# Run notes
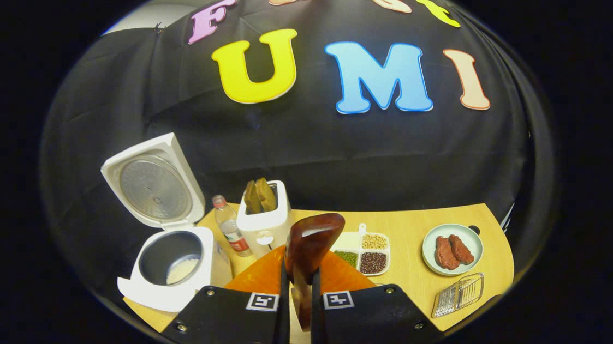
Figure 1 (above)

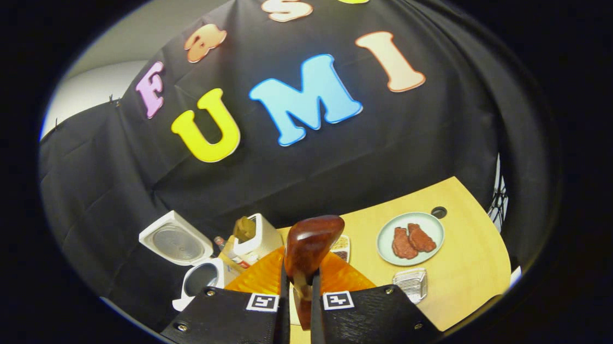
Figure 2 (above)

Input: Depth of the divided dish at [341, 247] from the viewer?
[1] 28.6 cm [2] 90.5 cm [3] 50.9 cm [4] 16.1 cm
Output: [3]
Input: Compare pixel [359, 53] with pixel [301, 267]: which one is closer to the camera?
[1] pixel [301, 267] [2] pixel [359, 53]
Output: [1]
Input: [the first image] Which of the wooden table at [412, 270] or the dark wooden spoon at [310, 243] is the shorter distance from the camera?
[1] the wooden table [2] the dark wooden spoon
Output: [2]
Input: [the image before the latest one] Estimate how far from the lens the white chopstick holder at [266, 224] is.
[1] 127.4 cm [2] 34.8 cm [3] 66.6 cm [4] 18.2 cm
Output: [2]
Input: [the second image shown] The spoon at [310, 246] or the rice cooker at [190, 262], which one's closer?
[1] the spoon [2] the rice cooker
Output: [1]
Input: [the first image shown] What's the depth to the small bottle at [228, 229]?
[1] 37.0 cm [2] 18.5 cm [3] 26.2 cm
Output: [1]
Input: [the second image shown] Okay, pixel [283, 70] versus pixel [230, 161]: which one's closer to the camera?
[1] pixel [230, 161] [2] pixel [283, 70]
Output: [2]
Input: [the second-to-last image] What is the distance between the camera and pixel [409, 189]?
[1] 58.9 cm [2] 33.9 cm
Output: [1]
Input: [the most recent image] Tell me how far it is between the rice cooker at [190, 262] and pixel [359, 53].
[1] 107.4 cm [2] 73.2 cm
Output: [1]
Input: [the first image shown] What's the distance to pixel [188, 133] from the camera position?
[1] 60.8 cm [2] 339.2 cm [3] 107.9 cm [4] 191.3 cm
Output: [1]
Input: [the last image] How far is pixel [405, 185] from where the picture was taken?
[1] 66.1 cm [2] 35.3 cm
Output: [1]
